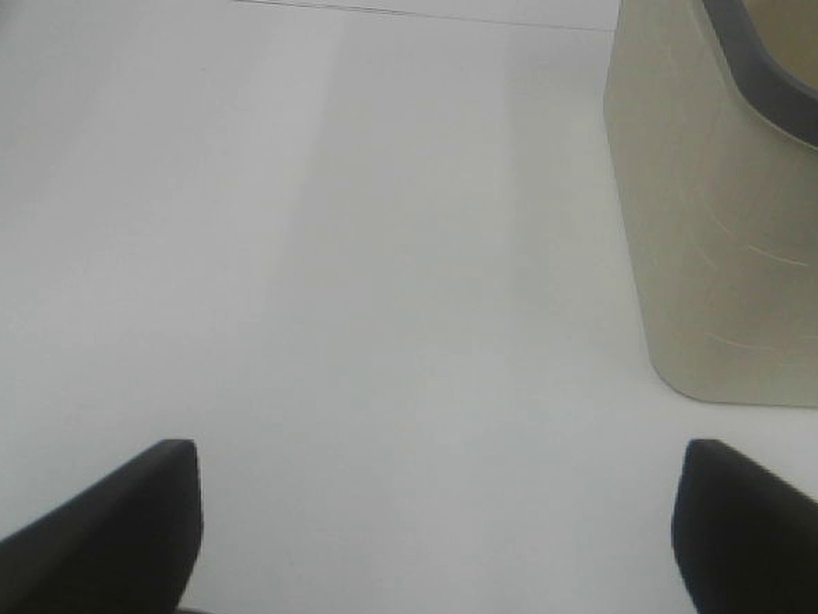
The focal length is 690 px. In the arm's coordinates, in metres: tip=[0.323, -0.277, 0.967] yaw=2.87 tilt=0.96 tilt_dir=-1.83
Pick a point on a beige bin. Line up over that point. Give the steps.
Beige bin: pixel (729, 236)
Going straight down, the gripper lands: below the image
Gap right in the image ≈ 0.131 m
Gap up in the image ≈ 0.158 m
Image right, in the arm's axes = (cos(yaw), sin(yaw)) = (cos(2.87), sin(2.87)) = (-0.963, 0.268)
Image up, in the arm's axes = (-sin(yaw), cos(yaw)) = (-0.268, -0.963)
Move = gap right × image right + gap up × image up = 0.131 × (-0.963, 0.268) + 0.158 × (-0.268, -0.963) = (-0.168, -0.117) m
New position = tip + move = (0.323, -0.277) + (-0.168, -0.117) = (0.155, -0.394) m
Distance to move = √((-0.168)² + (-0.117)²) = 0.205 m
Already lined up (within 0.02 m)? 0.205 ≥ 0.02, so no
